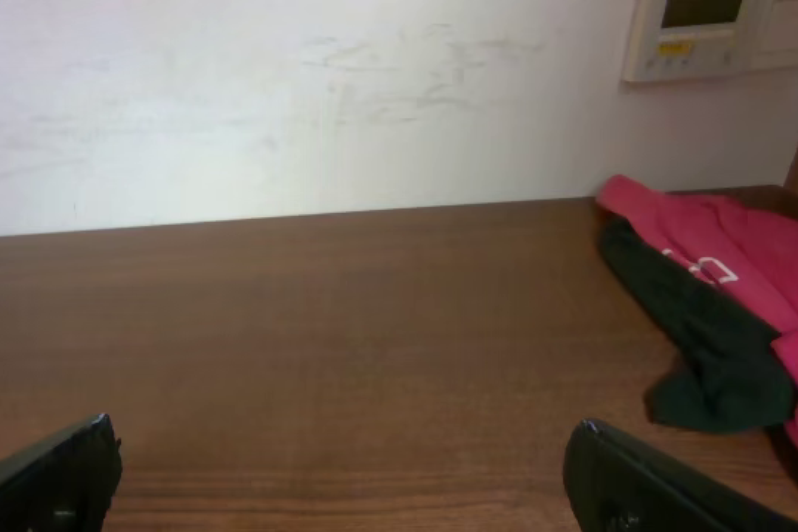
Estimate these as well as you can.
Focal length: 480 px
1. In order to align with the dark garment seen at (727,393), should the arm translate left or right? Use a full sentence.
To reach the dark garment, the hand has to go right.
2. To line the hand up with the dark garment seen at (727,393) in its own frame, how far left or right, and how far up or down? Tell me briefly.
Go 24.8 cm right and 13.2 cm down.
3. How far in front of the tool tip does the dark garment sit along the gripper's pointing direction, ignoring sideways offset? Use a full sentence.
The forward offset of the dark garment from the gripper's fingertips along the gripper's axis is 17.4 cm.
